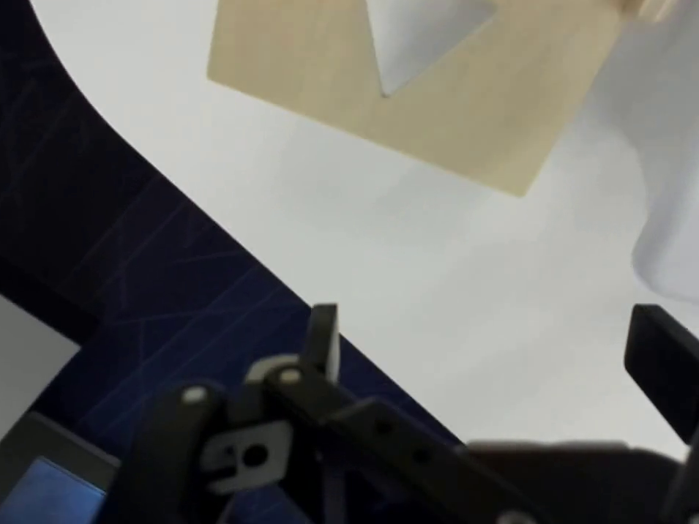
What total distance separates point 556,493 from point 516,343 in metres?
0.34

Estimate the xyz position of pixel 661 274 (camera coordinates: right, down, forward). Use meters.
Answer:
(0.143, 0.006, 0.239)

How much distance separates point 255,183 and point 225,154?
2.6 centimetres

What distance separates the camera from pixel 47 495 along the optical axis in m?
1.75

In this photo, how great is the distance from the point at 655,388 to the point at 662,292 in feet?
0.42

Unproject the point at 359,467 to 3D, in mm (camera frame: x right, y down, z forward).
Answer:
(2, 34, 88)

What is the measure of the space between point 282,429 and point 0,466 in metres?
1.98

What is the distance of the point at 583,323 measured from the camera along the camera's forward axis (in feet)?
1.26

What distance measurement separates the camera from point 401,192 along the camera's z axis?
1.139 ft

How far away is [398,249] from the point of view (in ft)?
1.22

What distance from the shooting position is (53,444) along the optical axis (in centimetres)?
176.6

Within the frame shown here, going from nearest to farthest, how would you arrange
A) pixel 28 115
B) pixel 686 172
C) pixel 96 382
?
pixel 686 172 → pixel 28 115 → pixel 96 382

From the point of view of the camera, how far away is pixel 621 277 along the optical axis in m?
0.36

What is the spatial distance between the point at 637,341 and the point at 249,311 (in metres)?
1.38

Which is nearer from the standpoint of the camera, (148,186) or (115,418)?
(148,186)

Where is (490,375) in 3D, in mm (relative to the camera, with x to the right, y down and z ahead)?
(114, 91, 425)

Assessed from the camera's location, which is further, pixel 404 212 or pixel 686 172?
pixel 404 212

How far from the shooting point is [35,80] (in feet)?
3.85

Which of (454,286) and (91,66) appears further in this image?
(454,286)

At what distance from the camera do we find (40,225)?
4.605ft

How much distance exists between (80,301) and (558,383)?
4.696ft

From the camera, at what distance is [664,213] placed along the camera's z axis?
234mm

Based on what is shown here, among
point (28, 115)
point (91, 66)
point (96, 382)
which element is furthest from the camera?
point (96, 382)
